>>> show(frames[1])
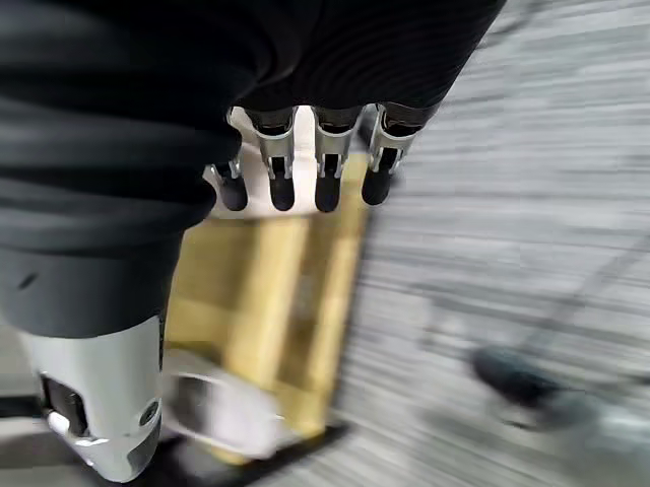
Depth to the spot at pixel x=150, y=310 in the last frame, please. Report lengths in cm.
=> 6.8
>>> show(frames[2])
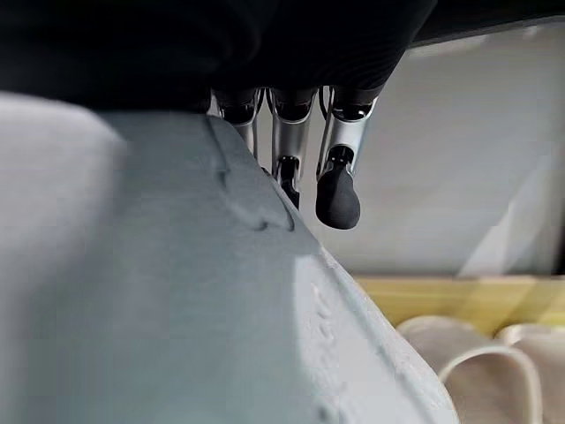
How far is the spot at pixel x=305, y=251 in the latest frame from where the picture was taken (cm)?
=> 7.4
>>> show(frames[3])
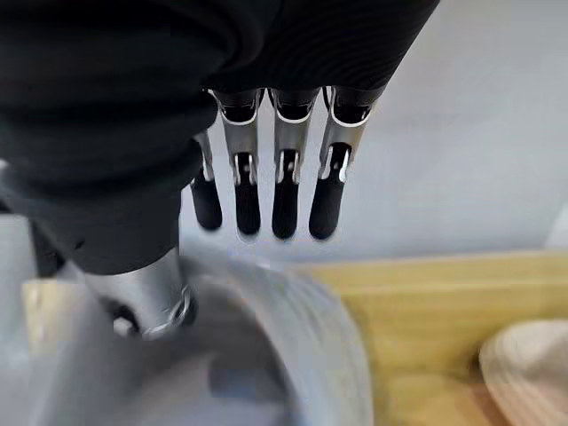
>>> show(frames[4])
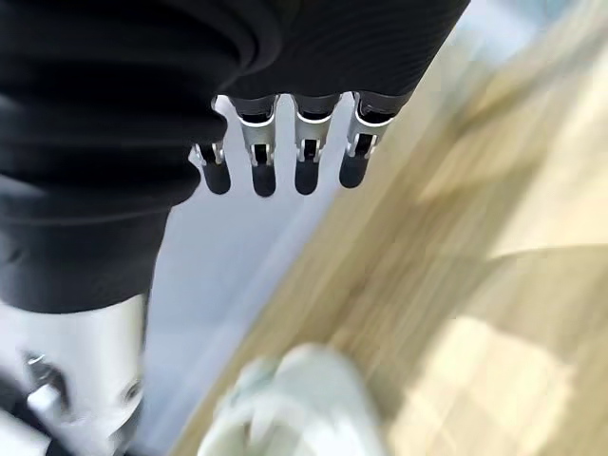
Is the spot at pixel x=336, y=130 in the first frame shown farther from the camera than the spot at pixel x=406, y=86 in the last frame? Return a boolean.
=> True
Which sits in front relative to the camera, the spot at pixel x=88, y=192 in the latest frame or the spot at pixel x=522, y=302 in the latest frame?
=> spot at pixel x=88, y=192 in the latest frame
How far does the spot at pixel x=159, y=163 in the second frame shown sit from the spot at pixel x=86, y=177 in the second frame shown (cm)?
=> 1.7
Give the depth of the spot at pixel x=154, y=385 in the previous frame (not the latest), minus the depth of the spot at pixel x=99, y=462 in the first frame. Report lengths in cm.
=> 5.7
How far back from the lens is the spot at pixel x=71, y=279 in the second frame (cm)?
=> 4.9
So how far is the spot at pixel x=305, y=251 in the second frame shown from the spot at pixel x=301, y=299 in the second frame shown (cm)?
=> 1.4
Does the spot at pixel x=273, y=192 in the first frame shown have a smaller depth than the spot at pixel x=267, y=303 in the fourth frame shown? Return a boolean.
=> True
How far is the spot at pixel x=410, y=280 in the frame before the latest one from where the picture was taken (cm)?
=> 19.0
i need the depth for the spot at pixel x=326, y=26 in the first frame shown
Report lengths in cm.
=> 6.0
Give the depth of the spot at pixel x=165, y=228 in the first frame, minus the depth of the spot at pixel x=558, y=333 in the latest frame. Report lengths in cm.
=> -6.6
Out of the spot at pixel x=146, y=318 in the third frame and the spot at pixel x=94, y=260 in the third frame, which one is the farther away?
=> spot at pixel x=146, y=318 in the third frame
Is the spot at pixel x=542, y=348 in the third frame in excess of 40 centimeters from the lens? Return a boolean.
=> False
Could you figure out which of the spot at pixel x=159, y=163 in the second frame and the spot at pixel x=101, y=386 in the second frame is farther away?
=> spot at pixel x=159, y=163 in the second frame
